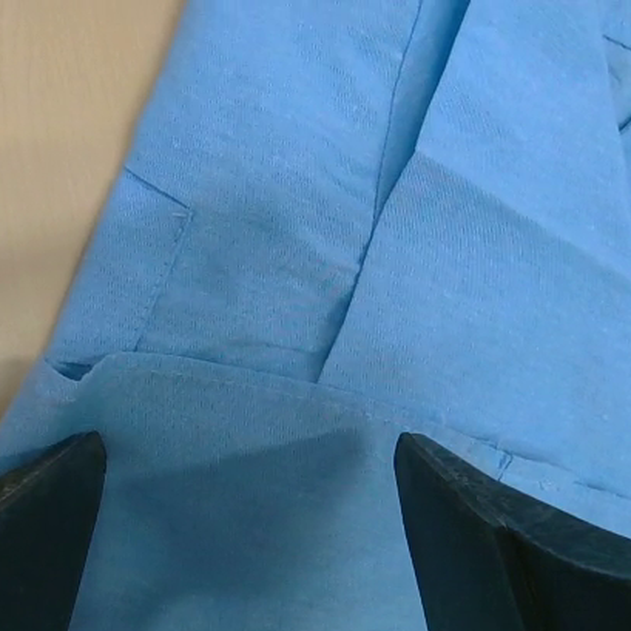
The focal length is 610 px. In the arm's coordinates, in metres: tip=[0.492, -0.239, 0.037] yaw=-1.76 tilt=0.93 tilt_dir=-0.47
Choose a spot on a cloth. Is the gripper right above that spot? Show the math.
Cloth: at (391, 263)
Where the gripper would land: (245, 443)
Offset right in the picture ≈ 0.041 m
Offset up in the picture ≈ 0.047 m
Picture right, in the arm's axes = (cos(yaw), sin(yaw)) = (cos(-1.76), sin(-1.76)) = (-0.188, -0.982)
Picture up, in the arm's axes = (-sin(yaw), cos(yaw)) = (0.982, -0.188)
Move = offset right · picture right + offset up · picture up = 0.041 · (-0.188, -0.982) + 0.047 · (0.982, -0.188) = (0.038, -0.049) m
Target = tip + move = (0.492, -0.239) + (0.038, -0.049) = (0.530, -0.288) m
Length of the move = √(0.038² + (-0.049)²) = 0.062 m
Lined up (within 0.02 m)? 0.062 ≥ 0.02, so no
